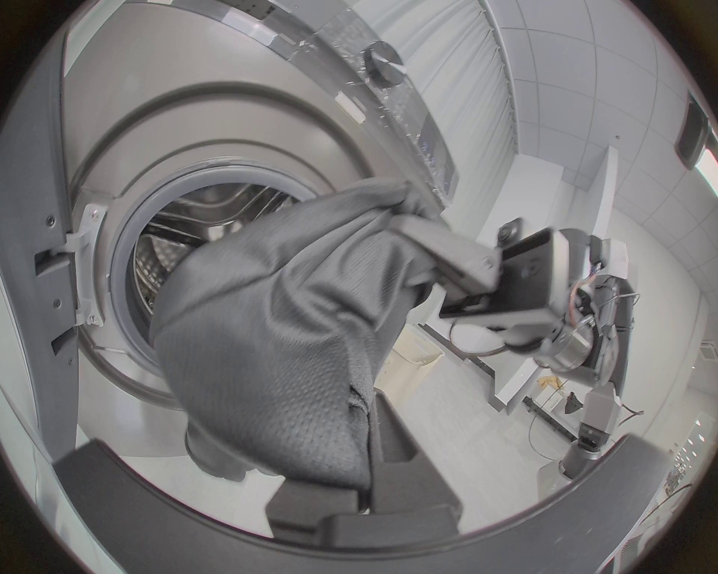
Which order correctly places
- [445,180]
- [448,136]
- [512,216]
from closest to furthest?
[445,180] < [448,136] < [512,216]

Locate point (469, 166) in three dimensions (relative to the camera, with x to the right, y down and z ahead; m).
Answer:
(0.920, -0.992, 1.320)

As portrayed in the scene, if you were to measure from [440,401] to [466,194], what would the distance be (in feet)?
5.51

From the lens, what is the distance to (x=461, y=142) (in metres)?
1.11

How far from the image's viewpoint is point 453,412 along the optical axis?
1.03m

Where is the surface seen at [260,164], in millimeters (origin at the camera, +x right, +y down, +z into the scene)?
(-94, -118, 156)

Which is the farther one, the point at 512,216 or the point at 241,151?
the point at 512,216

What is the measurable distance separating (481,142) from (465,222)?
782 mm

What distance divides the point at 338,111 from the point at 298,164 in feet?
0.23

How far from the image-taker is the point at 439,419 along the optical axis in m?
0.90

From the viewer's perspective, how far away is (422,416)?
876 mm

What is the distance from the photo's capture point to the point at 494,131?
1.32 m

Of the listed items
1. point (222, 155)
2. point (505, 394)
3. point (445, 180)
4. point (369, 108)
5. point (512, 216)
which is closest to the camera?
point (222, 155)

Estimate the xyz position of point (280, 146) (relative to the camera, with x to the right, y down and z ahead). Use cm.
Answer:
(-7.9, -14.1, 16.2)

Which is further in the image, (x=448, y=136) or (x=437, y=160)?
(x=448, y=136)

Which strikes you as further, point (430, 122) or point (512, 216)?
point (512, 216)

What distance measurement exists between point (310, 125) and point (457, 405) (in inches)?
61.99

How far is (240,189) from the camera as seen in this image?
1.213 ft

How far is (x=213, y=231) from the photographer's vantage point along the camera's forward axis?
38.1 cm

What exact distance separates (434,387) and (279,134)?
151.6 centimetres

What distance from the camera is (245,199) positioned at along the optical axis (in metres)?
0.39

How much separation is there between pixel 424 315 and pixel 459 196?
146.4 centimetres

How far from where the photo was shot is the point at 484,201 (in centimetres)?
182.9
